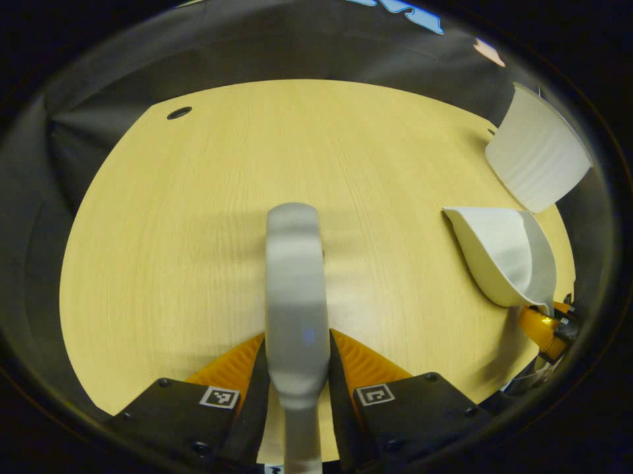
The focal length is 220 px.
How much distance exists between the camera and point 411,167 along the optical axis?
10.02 inches

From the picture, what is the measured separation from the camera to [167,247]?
0.176 metres

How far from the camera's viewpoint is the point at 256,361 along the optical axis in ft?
0.310

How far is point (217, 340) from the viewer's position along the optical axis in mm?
143

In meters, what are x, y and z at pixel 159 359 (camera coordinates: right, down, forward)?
(-0.147, 0.136, 0.123)

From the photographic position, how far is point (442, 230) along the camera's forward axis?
0.212 meters

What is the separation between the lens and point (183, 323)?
145 millimetres

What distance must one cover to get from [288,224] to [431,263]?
0.153 metres

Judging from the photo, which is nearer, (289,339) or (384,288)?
(289,339)

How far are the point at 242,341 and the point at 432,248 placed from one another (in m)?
0.209

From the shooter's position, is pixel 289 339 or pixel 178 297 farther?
pixel 178 297

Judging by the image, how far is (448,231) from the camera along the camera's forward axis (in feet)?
0.697

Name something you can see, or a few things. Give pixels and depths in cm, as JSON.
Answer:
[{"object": "broom", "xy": [295, 289], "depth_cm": 12.1}]

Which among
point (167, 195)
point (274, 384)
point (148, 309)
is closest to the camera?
point (274, 384)

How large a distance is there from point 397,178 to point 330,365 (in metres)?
0.237

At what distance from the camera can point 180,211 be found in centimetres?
19.5

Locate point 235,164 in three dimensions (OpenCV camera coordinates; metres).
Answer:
(-0.099, -0.104, 0.231)

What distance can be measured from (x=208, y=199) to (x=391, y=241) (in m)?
0.200
